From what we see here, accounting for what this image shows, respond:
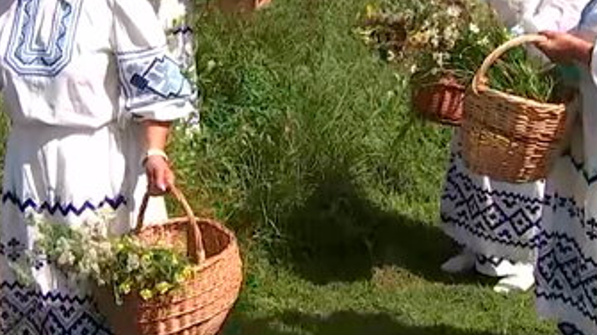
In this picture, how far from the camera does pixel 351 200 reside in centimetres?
549

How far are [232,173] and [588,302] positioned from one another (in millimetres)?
1866

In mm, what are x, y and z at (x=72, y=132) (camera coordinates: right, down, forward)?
(-614, -94, 3114)

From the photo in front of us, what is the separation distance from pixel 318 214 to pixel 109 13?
2345mm

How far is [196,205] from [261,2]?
0.95 m

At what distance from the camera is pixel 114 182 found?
3.22 metres

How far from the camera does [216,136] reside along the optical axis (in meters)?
5.40

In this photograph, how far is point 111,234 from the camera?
10.6ft

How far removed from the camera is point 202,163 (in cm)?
506

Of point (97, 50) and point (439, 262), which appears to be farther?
point (439, 262)

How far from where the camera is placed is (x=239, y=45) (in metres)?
6.13

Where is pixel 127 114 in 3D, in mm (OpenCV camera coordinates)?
(-472, -145, 3166)

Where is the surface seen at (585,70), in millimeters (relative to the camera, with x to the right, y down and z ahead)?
(888, -301, 3577)

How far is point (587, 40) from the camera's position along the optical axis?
3.52 meters

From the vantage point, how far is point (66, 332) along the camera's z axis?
10.7 ft

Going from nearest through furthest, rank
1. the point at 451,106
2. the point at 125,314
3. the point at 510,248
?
the point at 125,314 < the point at 451,106 < the point at 510,248

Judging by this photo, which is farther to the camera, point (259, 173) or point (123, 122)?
point (259, 173)

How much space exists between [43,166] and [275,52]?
3.35 meters

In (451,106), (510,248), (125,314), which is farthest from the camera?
(510,248)

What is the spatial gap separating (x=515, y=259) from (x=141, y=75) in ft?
7.73

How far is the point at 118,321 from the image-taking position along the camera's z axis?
3.13m

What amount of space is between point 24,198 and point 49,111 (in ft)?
0.89

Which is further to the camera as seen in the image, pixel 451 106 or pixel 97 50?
pixel 451 106
